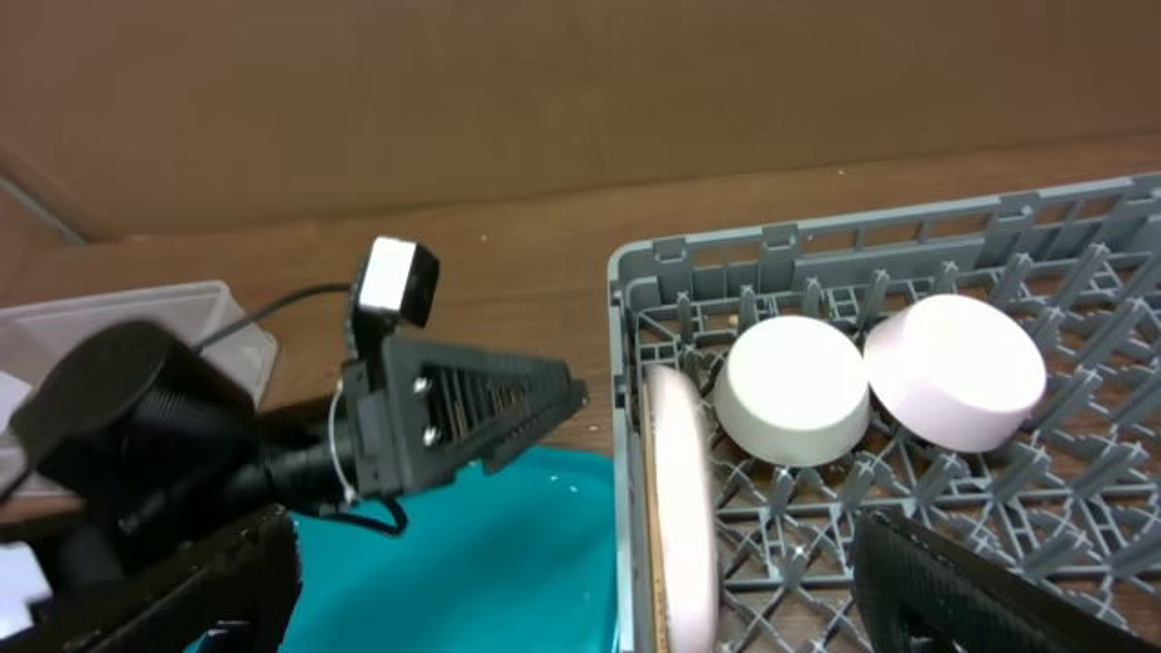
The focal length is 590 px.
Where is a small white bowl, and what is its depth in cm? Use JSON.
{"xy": [956, 374], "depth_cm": 39.8}
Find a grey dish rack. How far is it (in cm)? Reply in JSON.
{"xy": [1045, 501], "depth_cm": 42.4}
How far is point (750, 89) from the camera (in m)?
0.611
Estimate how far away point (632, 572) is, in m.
0.373
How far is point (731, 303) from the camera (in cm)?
57.2
